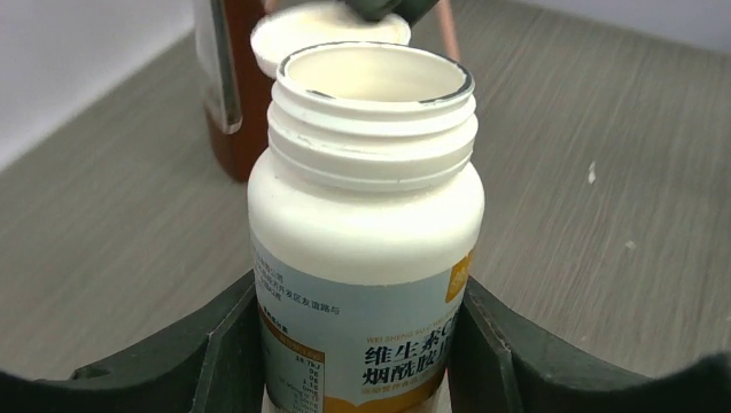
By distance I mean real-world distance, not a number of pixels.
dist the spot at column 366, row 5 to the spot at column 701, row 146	48.8 cm.
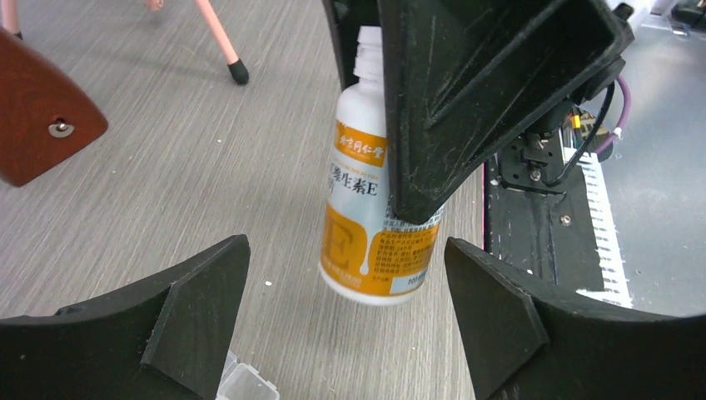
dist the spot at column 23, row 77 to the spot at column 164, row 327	35.9 cm.
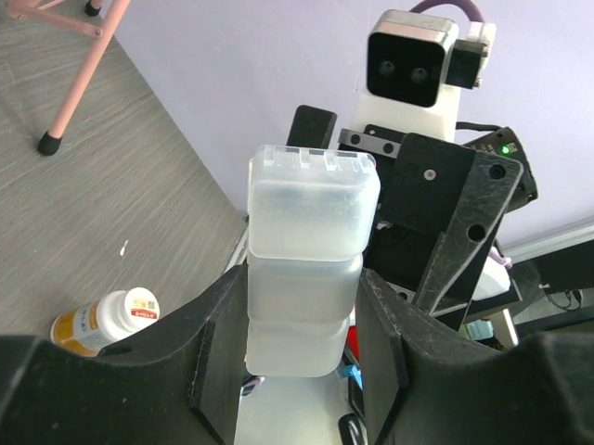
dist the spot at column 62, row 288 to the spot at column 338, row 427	63.4 cm.
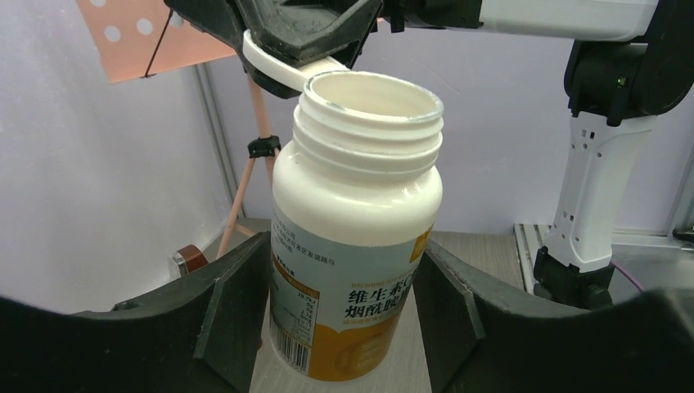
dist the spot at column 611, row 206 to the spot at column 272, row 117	66.8 cm.
